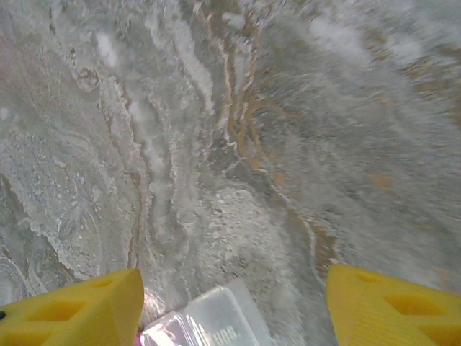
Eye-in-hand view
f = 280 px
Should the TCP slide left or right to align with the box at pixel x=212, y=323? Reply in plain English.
Measured against the claw, the box at pixel x=212, y=323 lies left.
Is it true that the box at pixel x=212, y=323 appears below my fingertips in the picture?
Yes.
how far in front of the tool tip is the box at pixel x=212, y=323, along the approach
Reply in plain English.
Along the tool axis, the box at pixel x=212, y=323 sits beyond the tool tip by 3.5 centimetres.
